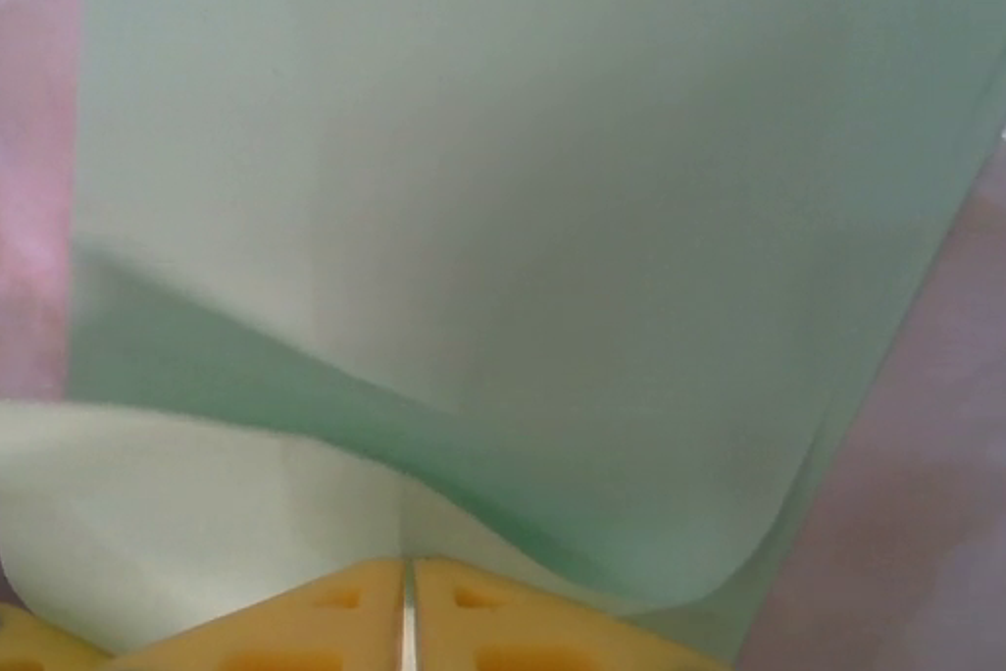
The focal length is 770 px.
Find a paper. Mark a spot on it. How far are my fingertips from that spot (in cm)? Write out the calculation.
Where the fingertips would meet: at (411, 594), depth: about 9.3 cm
Paper: at (526, 165), depth: about 7.6 cm
Forward = object depth - fingertip depth = 7.6 - 9.3 = -1.7 cm
Right of the fingertips: about 1.1 cm
Down from the fingertips: about -4.9 cm
Total distance = sqrt(forward^2 + right^2 + down^2) = sqrt((-1.7)^2 + 1.1^2 + (-4.9)^2) = 5.3 cm
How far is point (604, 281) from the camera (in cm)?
7.5
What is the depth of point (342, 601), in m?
0.080
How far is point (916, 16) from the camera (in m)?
0.063
